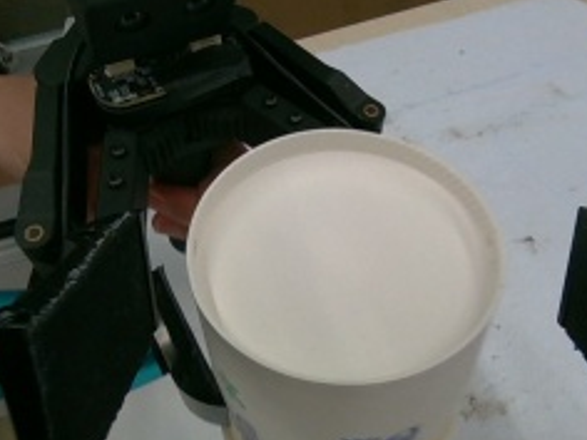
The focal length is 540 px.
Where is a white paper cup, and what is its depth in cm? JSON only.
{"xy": [346, 264], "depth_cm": 9.1}
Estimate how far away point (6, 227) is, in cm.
142.9
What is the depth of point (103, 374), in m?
0.079
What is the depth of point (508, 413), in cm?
24.0
